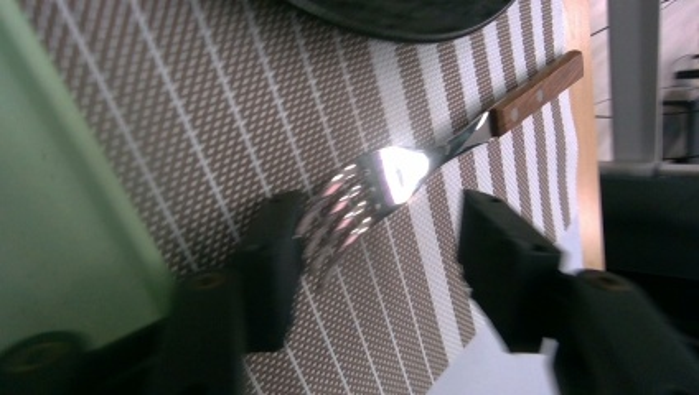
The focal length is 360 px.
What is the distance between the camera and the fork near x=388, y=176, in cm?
About 12.4 cm from the camera.
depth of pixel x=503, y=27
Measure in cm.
I'd estimate 16.0 cm.
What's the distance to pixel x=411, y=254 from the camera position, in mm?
About 139 mm from the camera.
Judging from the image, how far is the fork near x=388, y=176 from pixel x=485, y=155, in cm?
That's roughly 6.4 cm.
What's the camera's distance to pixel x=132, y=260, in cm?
7.5 cm, roughly.
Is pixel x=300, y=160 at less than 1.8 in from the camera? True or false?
False.
